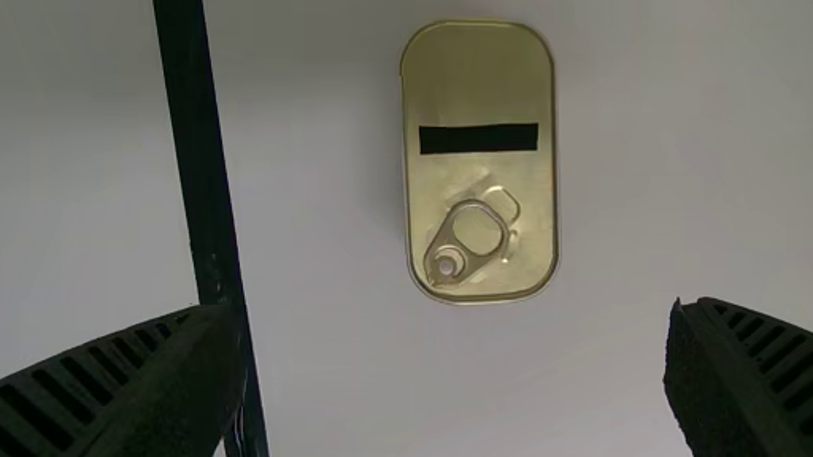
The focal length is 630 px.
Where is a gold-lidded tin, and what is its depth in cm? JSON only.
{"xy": [480, 191], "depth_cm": 22.8}
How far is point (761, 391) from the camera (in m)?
0.09
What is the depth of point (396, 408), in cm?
27.7
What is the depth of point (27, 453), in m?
0.07
